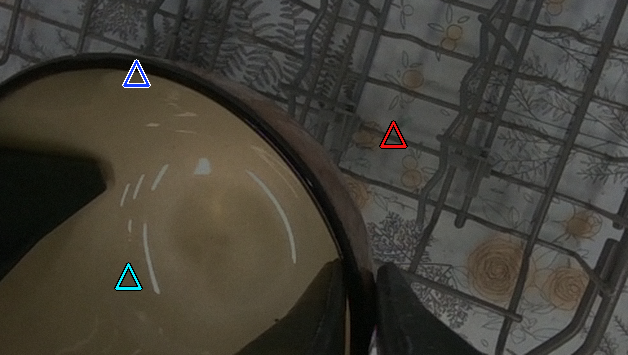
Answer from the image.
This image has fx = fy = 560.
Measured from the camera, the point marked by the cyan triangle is 0.204 metres away.
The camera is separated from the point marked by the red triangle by 0.340 metres.
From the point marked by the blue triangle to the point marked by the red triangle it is 0.216 metres.
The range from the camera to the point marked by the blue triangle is 0.145 metres.
